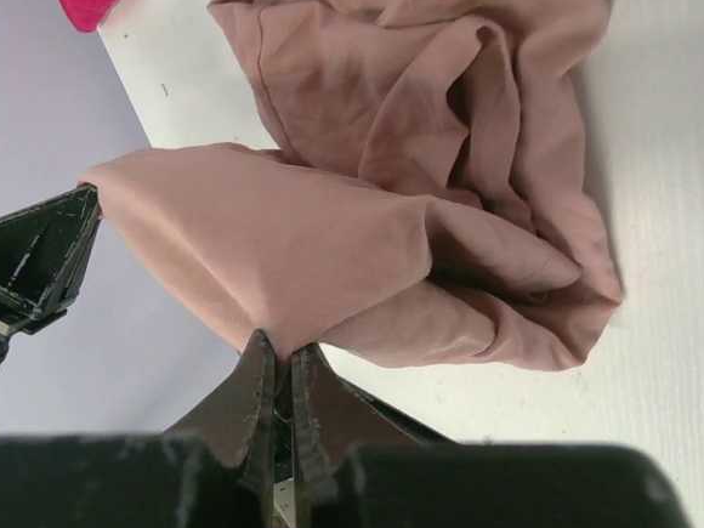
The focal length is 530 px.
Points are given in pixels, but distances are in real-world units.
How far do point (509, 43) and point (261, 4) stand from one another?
18.4 centimetres

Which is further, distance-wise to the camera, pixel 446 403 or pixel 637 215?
pixel 446 403

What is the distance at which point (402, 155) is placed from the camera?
0.276 m

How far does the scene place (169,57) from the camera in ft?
1.684

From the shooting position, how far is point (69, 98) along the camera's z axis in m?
0.688

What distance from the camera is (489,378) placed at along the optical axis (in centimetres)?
35.7

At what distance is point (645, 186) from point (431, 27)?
0.369 feet

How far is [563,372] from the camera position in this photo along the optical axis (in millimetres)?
298

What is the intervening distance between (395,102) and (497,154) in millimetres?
56

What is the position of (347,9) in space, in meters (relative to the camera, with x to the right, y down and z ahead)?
(-0.004, -0.138, 0.286)

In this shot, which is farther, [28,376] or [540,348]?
[28,376]

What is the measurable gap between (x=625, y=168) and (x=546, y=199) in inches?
1.30

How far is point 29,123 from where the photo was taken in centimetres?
66.7

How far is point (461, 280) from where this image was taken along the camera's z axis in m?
0.253

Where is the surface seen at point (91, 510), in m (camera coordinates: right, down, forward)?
(-0.015, 0.014, 0.028)

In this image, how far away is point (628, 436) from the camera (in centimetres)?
28.7

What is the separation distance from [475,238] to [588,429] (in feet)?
0.509

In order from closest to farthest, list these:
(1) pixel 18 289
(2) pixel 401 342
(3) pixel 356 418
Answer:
(3) pixel 356 418
(2) pixel 401 342
(1) pixel 18 289

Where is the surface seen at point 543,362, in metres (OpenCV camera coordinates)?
(0.090, 0.047, 0.262)

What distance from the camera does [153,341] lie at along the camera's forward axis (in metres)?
0.807

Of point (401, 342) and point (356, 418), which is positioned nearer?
point (356, 418)

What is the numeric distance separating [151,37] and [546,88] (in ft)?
1.460

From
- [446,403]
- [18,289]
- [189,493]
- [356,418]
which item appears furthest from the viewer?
[446,403]
